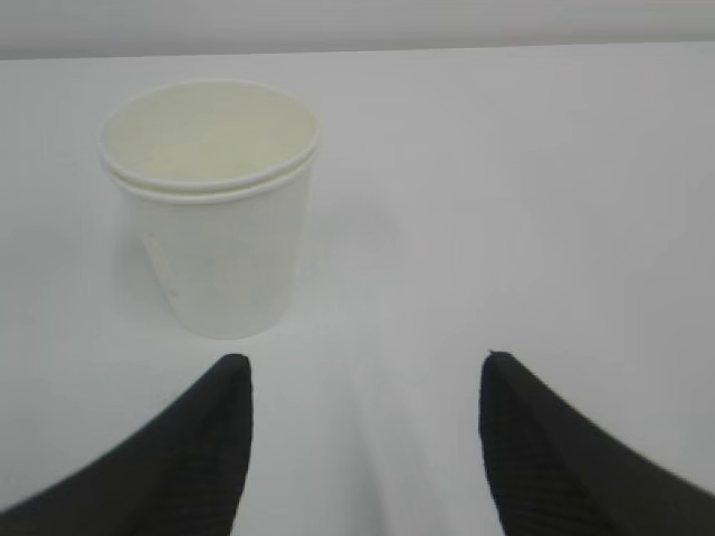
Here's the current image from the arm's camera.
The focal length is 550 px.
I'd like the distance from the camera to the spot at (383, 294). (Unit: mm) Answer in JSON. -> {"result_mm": 250}
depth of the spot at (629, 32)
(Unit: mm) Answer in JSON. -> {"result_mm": 520}
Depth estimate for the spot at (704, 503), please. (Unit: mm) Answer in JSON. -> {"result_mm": 66}
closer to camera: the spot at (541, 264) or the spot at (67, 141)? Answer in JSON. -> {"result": "spot at (541, 264)"}
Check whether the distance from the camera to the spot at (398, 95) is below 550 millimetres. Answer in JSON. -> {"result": true}
